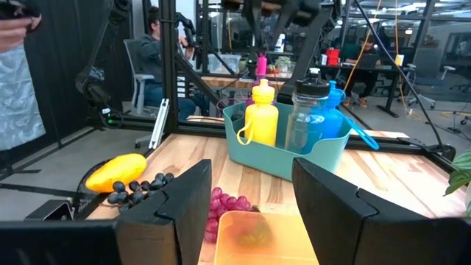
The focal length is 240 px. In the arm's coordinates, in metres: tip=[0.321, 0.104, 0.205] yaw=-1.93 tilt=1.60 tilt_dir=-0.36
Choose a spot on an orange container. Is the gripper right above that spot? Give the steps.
Orange container: pixel (255, 237)
Going straight down, the gripper lands: below the picture
Offset right in the picture ≈ 0.018 m
Offset up in the picture ≈ 0.157 m
Picture right, in the arm's axes = (cos(yaw), sin(yaw)) = (cos(-1.93), sin(-1.93)) = (-0.352, -0.936)
Picture up, in the arm's axes = (-sin(yaw), cos(yaw)) = (0.936, -0.352)
Move = offset right * picture right + offset up * picture up = 0.018 * (-0.352, -0.936) + 0.157 * (0.936, -0.352) = (0.141, -0.072) m
New position = tip + move = (0.321, 0.104) + (0.141, -0.072) = (0.462, 0.032) m
Length of the move = sqrt(0.141^2 + (-0.072)^2) = 0.158 m
Lined up (within 0.02 m)? 0.158 >= 0.02, so no
